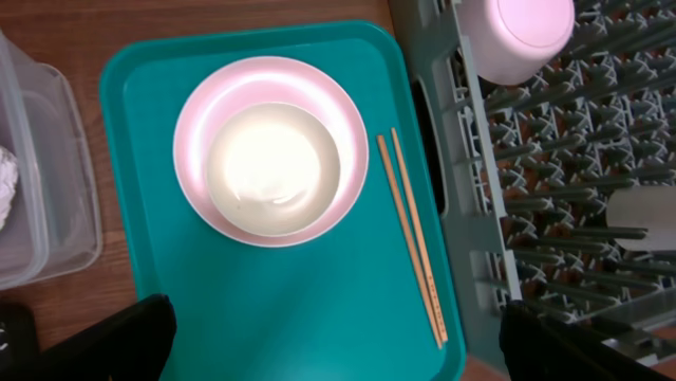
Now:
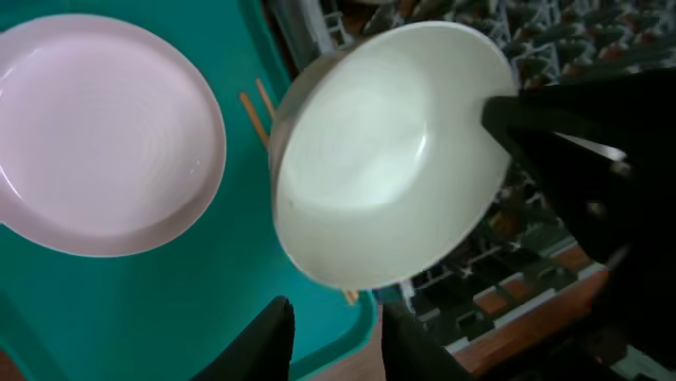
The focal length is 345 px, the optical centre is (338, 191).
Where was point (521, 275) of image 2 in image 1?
[615, 342]
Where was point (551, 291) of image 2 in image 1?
[656, 358]
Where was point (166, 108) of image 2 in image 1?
[321, 136]
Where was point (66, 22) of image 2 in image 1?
[274, 63]
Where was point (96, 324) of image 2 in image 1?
[213, 312]
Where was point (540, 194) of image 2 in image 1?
[621, 272]
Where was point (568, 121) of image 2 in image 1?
moved
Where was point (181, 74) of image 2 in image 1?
[340, 112]
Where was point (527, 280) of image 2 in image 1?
[623, 347]
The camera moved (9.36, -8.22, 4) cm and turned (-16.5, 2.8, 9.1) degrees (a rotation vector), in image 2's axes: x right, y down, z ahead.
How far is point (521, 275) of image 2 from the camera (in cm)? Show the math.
Same point in image 1: (615, 342)
Lens distortion: small
With the camera's turn undone = (615, 342) rotated by (16.5, -2.8, -9.1) degrees = (584, 192)
Parallax in y = 192 - 275 = -83 px
Pixels from centre = 192 - 191 = 1 px
Depth = (focal length · move down - pixels from centre · move ahead) / parallax = (345 · (-8.22) - 1 · 4) / (-83) = (-2835.9 - 4) / (-83) = -2839.9 / (-83) = 34.2 cm
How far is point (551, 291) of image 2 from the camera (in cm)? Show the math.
Same point in image 1: (656, 358)
Lens distortion: small
With the camera's turn undone = (656, 358) rotated by (16.5, -2.8, -9.1) degrees = (619, 200)
Parallax in y = 200 - 291 = -91 px
Pixels from centre = 200 - 191 = 9 px
Depth = (focal length · move down - pixels from centre · move ahead) / parallax = (345 · (-8.22) - 9 · 4) / (-91) = (-2835.9 - 36) / (-91) = -2871.9 / (-91) = 31.6 cm
